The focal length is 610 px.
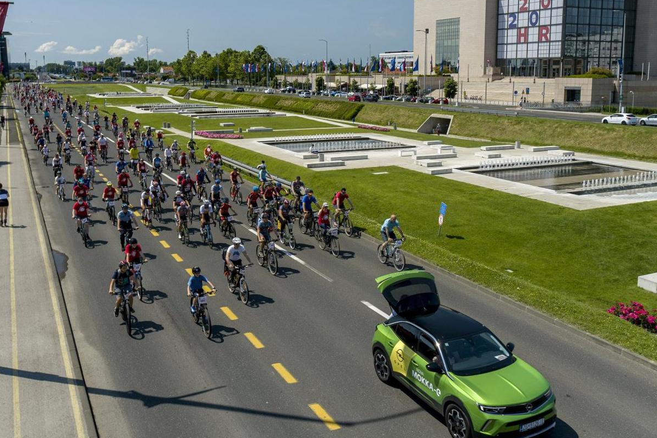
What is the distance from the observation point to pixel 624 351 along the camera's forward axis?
44.3ft

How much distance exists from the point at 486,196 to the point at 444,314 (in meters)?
19.8

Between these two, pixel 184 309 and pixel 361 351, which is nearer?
pixel 361 351

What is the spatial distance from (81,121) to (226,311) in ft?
195

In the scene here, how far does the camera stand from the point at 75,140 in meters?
54.5

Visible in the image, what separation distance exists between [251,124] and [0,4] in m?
55.9

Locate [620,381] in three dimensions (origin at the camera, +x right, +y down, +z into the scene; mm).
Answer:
(5878, 3262, 12352)

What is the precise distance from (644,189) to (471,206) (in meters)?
11.0

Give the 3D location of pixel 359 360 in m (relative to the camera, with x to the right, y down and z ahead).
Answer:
(0.66, 3.04, 13.36)

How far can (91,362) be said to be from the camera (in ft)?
44.3

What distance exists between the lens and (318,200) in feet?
104

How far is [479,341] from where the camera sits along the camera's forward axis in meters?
11.2

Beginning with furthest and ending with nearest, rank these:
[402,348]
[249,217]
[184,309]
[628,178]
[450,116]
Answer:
1. [450,116]
2. [628,178]
3. [249,217]
4. [184,309]
5. [402,348]

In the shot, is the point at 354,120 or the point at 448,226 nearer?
the point at 448,226

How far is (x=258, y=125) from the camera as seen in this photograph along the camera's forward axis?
67754mm

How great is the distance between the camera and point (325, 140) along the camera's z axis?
55.4 meters

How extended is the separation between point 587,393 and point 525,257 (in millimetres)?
10171

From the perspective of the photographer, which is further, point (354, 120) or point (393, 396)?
point (354, 120)

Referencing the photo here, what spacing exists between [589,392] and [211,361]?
7.71 m

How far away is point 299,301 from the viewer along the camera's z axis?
16.9 meters

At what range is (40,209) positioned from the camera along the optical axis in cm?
2807

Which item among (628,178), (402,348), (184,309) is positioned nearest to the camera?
(402,348)

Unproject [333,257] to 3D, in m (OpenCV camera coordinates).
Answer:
(0.17, 1.32, 21.13)
